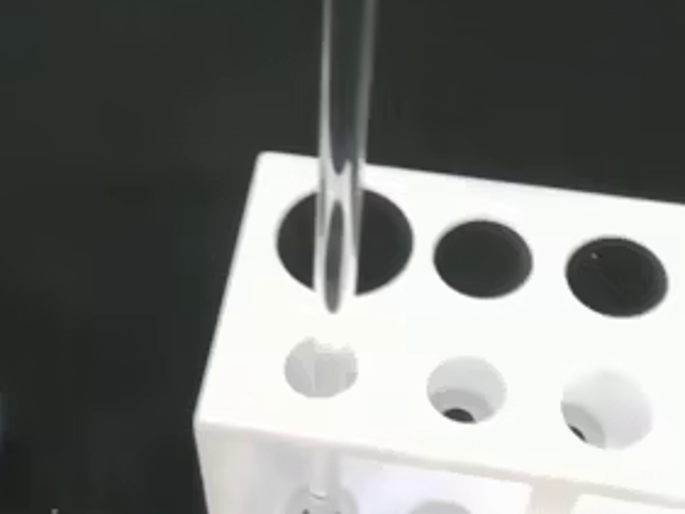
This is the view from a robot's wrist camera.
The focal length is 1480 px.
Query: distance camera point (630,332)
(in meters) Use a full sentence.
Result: From the viewpoint of this photo, point (630,332) is 0.314 m away.
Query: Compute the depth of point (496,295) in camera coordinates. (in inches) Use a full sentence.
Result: The camera is separated from point (496,295) by 13.4 in.
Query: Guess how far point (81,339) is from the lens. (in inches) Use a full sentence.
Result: In this image, the depth of point (81,339) is roughly 16.3 in.
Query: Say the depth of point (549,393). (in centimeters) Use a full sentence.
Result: The distance from the camera to point (549,393) is 30.5 cm.
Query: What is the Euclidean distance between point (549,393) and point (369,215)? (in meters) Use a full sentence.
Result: Measured in 3D, the distance from point (549,393) to point (369,215) is 0.062 m.
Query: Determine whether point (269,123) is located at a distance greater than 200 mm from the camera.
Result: Yep
